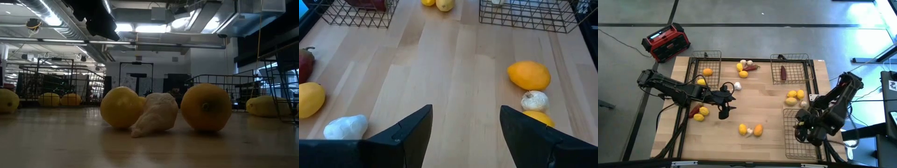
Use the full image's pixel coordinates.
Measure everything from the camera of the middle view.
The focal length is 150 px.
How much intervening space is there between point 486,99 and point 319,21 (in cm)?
47.0

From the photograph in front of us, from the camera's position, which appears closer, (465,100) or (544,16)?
(465,100)

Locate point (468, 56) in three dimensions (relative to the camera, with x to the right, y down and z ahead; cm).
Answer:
(4.3, -6.8, 35.3)

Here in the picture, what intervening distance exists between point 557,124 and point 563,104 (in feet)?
0.161

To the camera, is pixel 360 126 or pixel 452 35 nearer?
pixel 360 126

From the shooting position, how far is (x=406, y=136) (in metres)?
0.064

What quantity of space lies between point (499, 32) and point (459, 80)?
0.602 feet

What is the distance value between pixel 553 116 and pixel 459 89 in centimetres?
18.9

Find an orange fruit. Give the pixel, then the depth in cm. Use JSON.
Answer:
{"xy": [529, 76], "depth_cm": 28.1}

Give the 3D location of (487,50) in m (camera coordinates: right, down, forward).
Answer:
(0.091, -0.084, 0.363)

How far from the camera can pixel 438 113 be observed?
11.26 inches

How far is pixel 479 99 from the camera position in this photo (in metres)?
0.302

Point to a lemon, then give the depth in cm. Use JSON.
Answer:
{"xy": [309, 99], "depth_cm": 25.6}

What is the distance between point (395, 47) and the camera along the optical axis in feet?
1.186

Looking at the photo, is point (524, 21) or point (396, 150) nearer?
point (396, 150)

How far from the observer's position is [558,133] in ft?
0.216

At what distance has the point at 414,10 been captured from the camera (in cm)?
42.8

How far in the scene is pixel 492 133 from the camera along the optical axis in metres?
0.271

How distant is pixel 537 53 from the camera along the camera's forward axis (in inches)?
14.28

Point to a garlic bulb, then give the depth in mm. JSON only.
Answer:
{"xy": [345, 127], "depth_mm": 221}
